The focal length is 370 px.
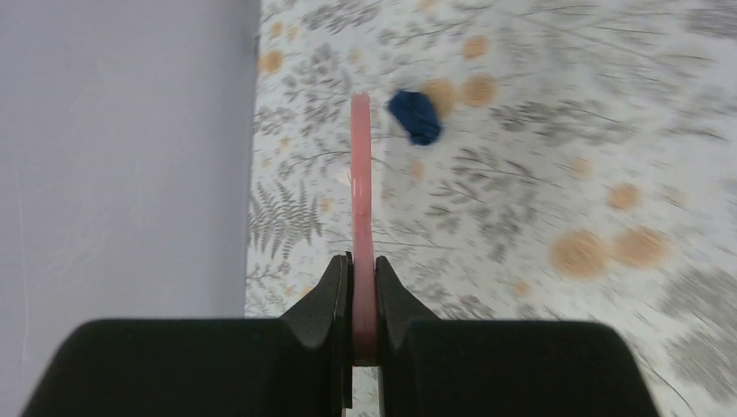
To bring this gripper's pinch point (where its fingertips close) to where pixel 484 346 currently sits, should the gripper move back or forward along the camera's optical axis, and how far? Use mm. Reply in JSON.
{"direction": "back", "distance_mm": 117}

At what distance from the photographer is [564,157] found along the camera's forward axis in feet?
0.969

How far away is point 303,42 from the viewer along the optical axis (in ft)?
1.414

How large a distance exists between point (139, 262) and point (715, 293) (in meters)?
0.531

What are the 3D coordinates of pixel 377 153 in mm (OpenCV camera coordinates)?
(7, -61, 384)

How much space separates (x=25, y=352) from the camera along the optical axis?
0.348m

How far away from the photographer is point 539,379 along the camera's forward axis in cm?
3.1

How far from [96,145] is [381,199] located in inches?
11.70

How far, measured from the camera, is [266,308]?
0.479m

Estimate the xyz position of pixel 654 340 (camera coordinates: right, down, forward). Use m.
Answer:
(0.207, 0.094, 0.269)

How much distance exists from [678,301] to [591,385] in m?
0.309

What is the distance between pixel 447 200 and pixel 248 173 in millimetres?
313

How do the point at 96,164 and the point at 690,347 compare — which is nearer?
the point at 690,347

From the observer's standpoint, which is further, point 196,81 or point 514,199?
point 196,81

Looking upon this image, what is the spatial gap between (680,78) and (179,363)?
1.115 feet

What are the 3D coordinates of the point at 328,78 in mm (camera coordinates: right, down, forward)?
(-47, -149, 414)

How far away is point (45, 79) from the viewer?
33.9 cm

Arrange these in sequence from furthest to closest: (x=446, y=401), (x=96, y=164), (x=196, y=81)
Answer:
(x=196, y=81)
(x=96, y=164)
(x=446, y=401)

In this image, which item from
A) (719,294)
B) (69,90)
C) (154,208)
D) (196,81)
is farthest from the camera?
(196,81)

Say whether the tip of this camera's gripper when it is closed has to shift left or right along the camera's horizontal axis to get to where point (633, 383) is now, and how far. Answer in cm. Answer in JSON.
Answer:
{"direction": "right", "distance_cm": 2.4}

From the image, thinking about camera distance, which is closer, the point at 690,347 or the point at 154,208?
the point at 690,347

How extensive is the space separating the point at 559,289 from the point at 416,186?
0.153 m

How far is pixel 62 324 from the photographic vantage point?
1.212ft

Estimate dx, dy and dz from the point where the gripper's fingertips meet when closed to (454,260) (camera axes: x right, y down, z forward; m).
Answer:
(0.080, 0.025, 0.196)

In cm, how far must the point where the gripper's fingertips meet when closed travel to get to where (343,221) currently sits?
26.1

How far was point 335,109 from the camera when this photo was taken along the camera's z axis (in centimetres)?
41.0

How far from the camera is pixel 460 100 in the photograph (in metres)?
0.338
